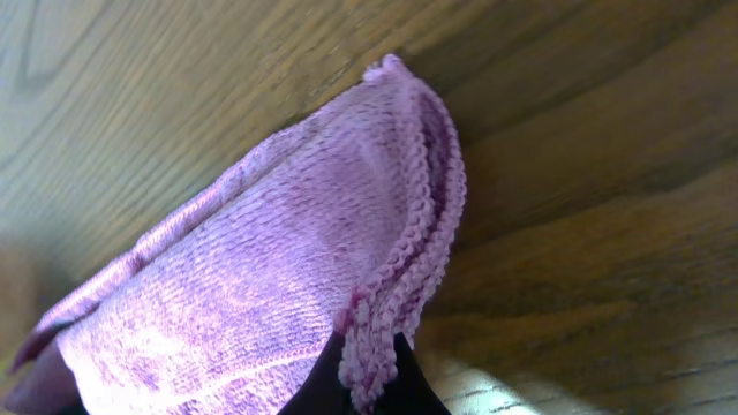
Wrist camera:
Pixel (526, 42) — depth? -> The image puts pixel (526, 42) at a depth of 0.088 metres.
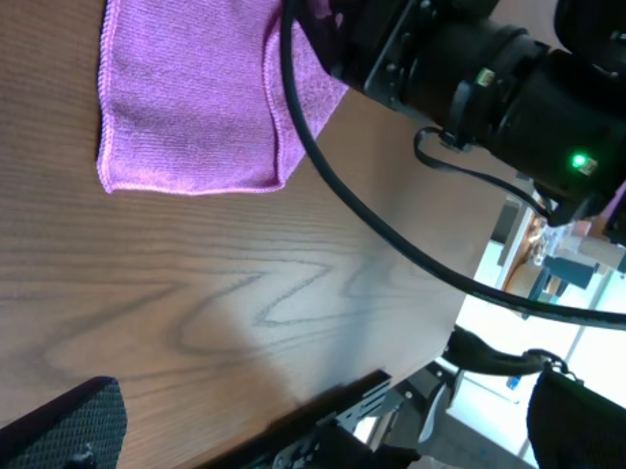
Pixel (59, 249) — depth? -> The image puts pixel (59, 249) at a depth of 0.236 metres.
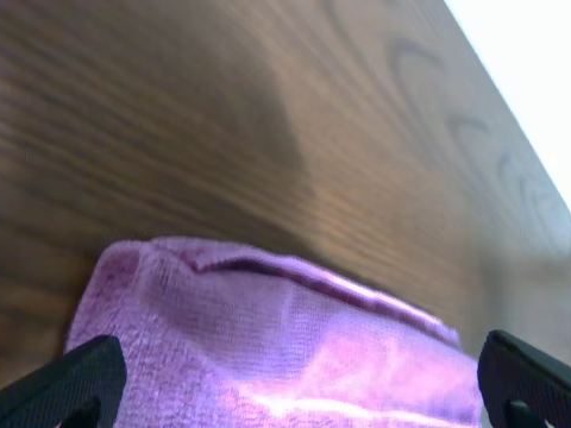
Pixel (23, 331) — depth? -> The image puts pixel (23, 331) at a depth of 0.109 metres.
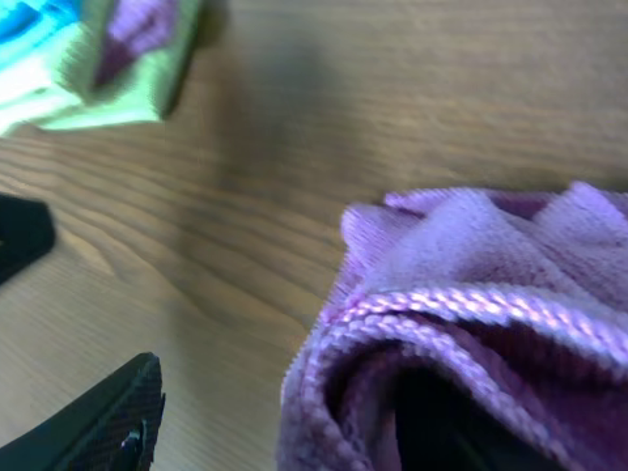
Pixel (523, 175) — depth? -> The image puts pixel (523, 175) at a depth of 0.182 metres.
